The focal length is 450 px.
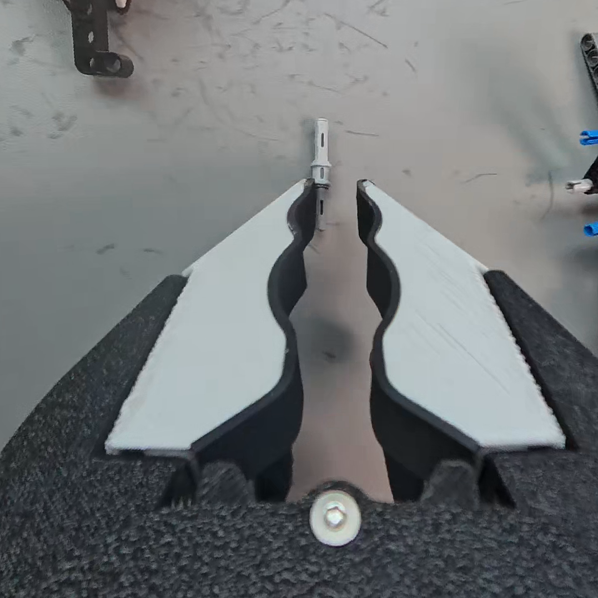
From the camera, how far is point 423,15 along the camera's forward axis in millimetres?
161

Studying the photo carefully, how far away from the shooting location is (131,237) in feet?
0.490

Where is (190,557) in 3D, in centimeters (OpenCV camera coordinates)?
(-1.1, 2.7, 5.5)

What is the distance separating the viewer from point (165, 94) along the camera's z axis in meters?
0.149

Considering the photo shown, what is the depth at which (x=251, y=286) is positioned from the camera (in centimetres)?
9.4

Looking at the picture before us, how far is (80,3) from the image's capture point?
13.3cm

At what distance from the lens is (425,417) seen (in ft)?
0.228

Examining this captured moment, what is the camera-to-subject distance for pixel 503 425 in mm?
67

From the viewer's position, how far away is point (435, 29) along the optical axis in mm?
162

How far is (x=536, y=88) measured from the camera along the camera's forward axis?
0.168m

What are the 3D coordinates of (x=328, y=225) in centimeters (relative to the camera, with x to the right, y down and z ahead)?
(1.2, -2.8, 15.8)
